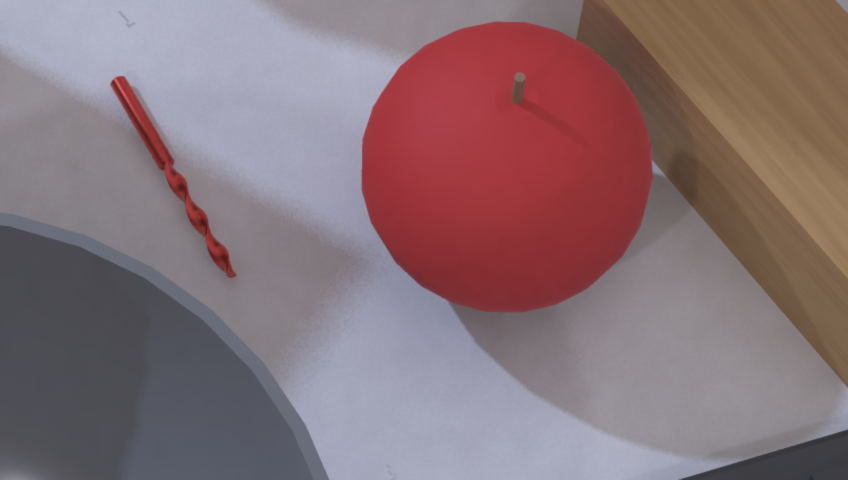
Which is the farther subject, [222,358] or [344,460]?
[344,460]

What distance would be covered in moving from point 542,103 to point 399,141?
3.5cm

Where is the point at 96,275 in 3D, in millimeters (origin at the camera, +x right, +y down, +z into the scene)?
(-71, 8, 466)

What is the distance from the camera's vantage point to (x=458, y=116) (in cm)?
49.2

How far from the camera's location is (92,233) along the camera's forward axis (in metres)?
0.55

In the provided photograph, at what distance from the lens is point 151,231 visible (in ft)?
1.79

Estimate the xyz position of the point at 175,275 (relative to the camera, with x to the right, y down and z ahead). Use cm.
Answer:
(-6.3, 0.9, 54.1)

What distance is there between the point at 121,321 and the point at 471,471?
99 mm

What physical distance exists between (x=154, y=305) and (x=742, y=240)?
160 mm

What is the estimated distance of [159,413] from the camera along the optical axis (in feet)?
1.59

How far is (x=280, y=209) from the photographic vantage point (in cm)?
55.1

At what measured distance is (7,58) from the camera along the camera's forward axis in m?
0.57

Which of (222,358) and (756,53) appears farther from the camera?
(756,53)

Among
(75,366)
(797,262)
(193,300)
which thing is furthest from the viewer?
(797,262)

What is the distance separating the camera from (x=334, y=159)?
0.56m

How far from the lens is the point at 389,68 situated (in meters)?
0.57

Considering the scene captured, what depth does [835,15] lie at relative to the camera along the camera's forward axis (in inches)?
21.07

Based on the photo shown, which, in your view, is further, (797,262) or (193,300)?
(797,262)

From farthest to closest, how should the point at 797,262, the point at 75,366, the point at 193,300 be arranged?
1. the point at 797,262
2. the point at 75,366
3. the point at 193,300

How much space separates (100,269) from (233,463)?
0.05 m

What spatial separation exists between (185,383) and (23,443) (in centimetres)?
5.1

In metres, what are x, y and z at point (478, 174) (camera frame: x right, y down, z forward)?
(0.012, -0.015, 0.488)

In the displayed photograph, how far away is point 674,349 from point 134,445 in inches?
5.47
